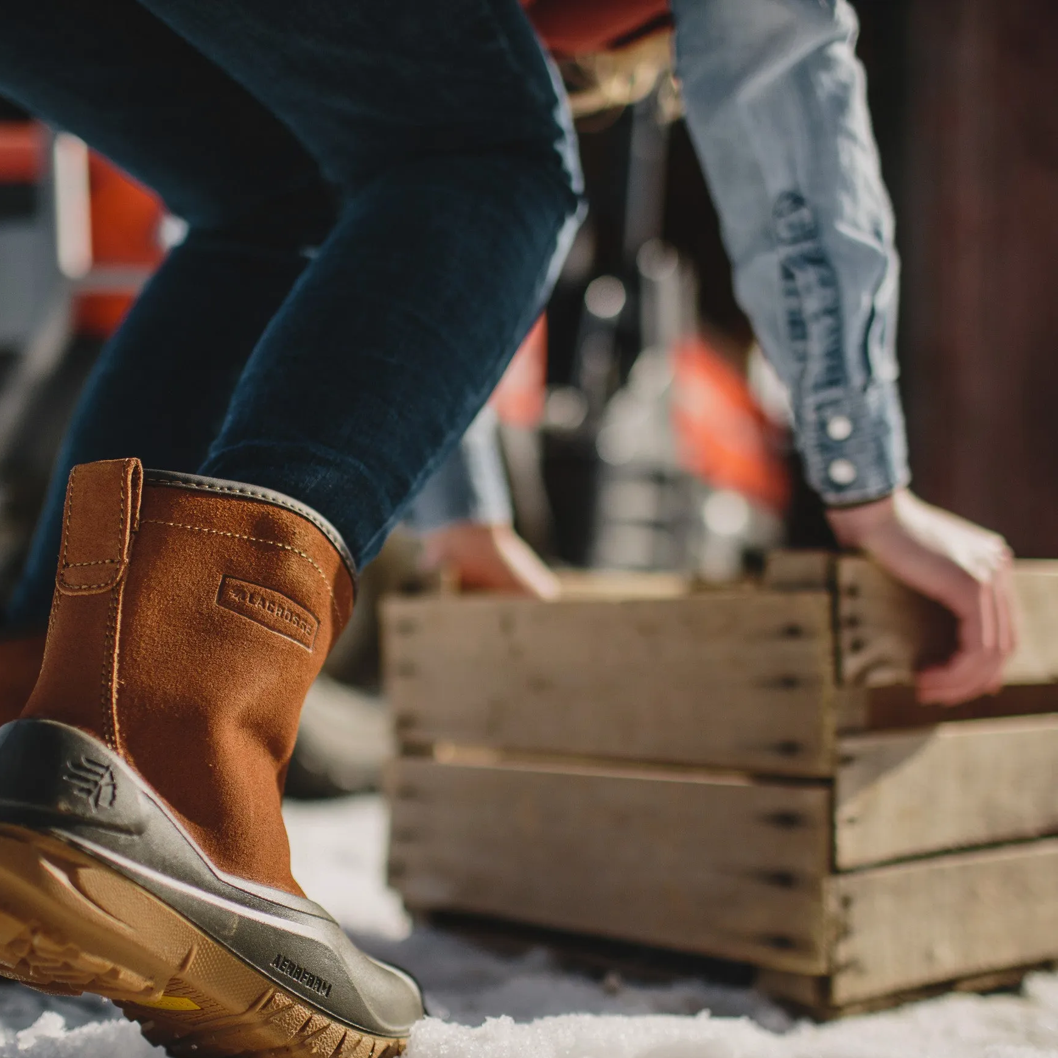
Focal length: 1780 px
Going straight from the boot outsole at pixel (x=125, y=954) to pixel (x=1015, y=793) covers 0.69 m.
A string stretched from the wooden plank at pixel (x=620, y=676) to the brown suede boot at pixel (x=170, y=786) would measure 0.49 m.
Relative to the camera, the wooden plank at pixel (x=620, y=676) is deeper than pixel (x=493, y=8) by 0.33 m.
